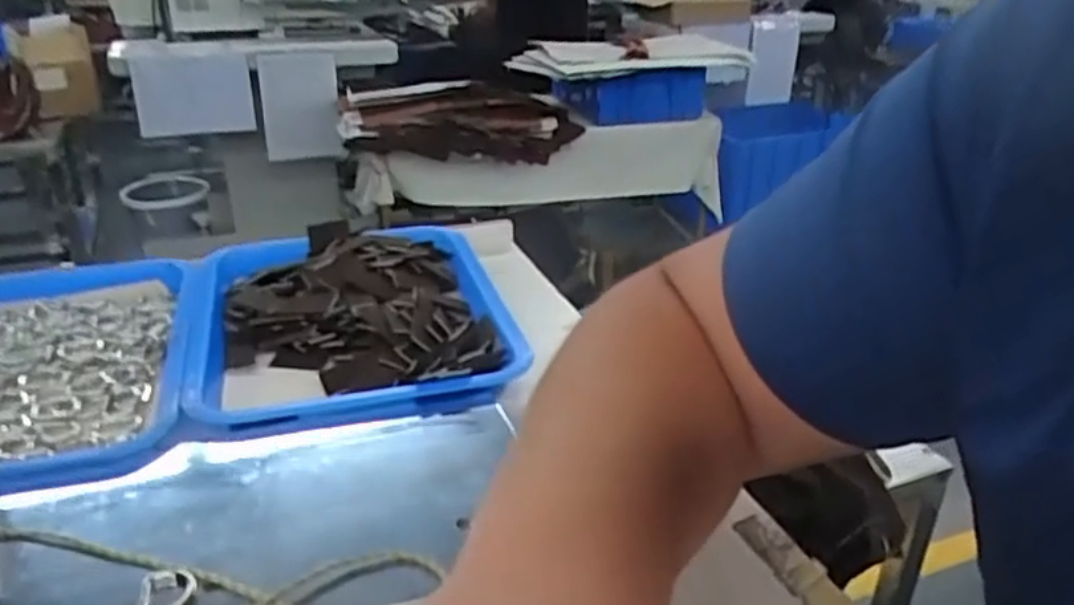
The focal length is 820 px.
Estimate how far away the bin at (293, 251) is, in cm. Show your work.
Edges: (181, 398), (533, 353)
Physical size ≈ 26.8 cm
Apparent size = √((533 − 181)² + (398 − 353)²) = 355 px
Depth = focal length × physical size / apparent size = 820 × 26.8 / 355 = 61.9 cm
